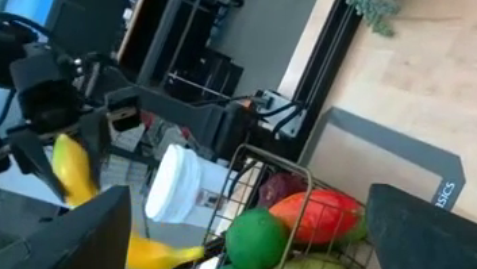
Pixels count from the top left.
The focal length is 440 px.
[INFO] the fruit at pixel (256,237) distance to camera: 18.6 inches
[INFO] the fruit at pixel (256,237) real width: 2.5 inches
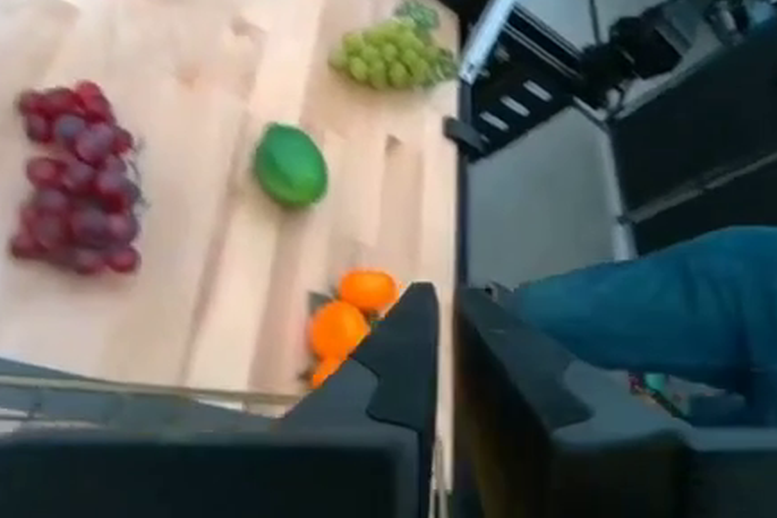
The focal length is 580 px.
[INFO] the large green fruit at pixel (290,171) distance to camera: 17.3 inches
[INFO] the large green fruit at pixel (290,171) real width: 2.2 inches
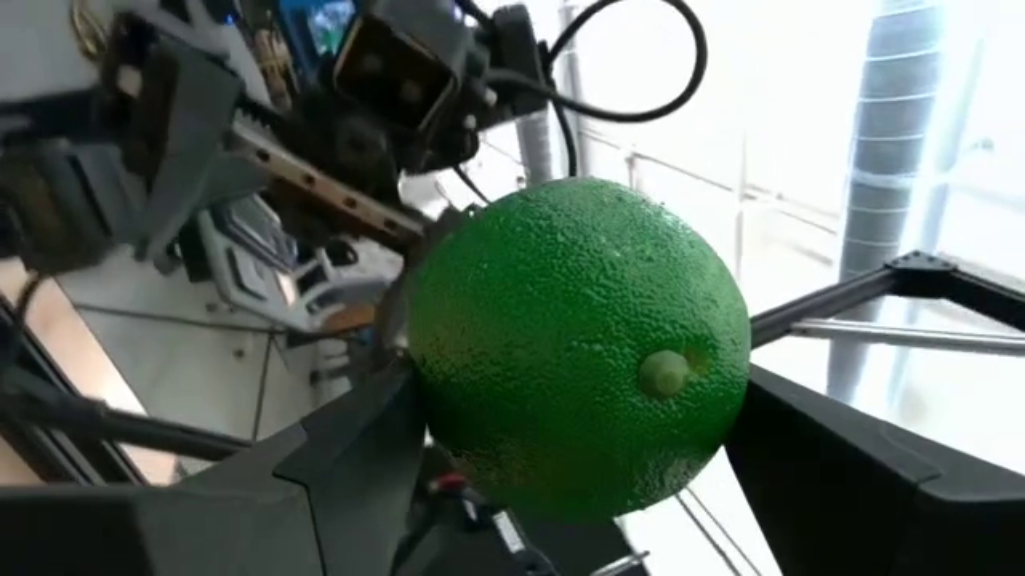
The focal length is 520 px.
[INFO] the large green fruit at pixel (582,325) distance to camera: 3.2 inches
